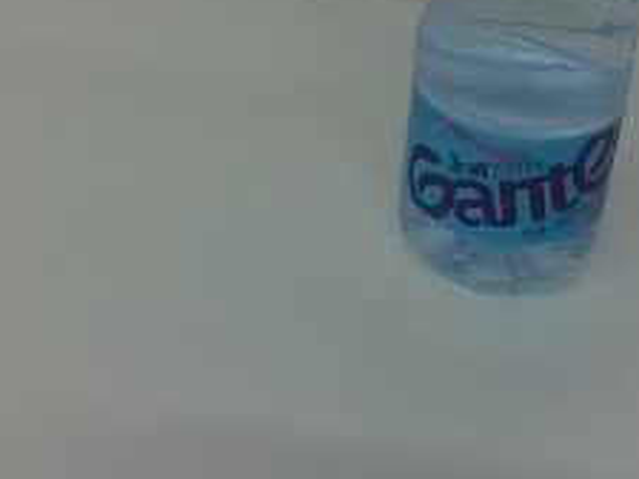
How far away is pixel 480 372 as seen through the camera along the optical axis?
367mm

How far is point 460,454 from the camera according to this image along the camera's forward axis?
338 mm

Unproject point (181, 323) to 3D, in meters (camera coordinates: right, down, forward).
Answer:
(-0.040, 0.024, 0.375)

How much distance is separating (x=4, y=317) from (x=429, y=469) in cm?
12.9

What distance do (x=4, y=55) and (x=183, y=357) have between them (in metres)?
0.191

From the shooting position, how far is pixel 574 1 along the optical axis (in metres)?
0.335

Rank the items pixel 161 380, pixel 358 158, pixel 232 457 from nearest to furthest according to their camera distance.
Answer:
pixel 232 457
pixel 161 380
pixel 358 158

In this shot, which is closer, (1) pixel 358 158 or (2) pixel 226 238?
(2) pixel 226 238

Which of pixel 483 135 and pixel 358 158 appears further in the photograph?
pixel 358 158

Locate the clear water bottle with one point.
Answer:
[529, 49]

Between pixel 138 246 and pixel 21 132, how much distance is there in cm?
7.9

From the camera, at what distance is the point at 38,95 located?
0.477 m

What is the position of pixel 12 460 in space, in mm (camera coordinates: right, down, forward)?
(-76, 55, 325)

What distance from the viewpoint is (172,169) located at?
44.2cm

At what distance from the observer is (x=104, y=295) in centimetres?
38.3

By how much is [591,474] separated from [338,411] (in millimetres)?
69

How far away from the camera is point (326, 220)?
423 millimetres

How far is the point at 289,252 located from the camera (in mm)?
408
